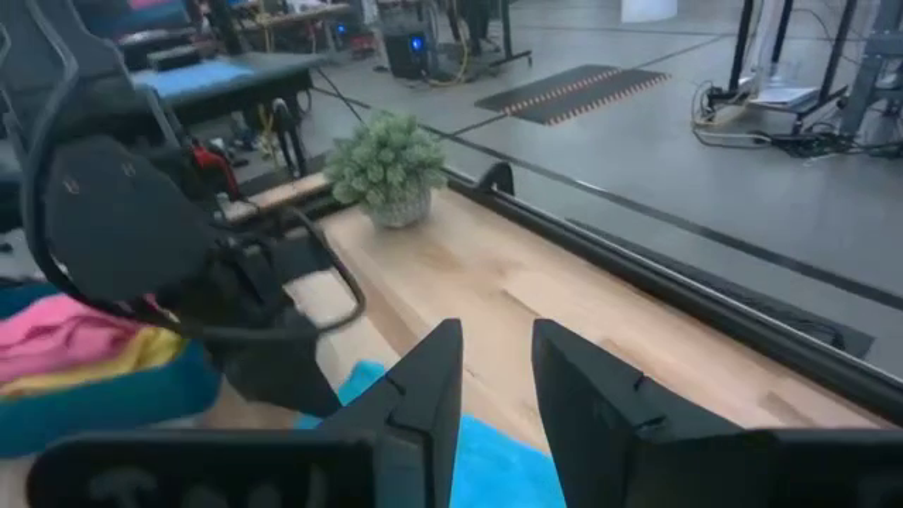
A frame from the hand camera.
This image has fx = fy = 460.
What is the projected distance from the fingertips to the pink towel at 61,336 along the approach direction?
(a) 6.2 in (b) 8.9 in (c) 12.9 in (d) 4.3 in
b

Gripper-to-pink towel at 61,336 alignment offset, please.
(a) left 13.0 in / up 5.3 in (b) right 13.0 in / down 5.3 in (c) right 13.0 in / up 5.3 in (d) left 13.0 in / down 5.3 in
d

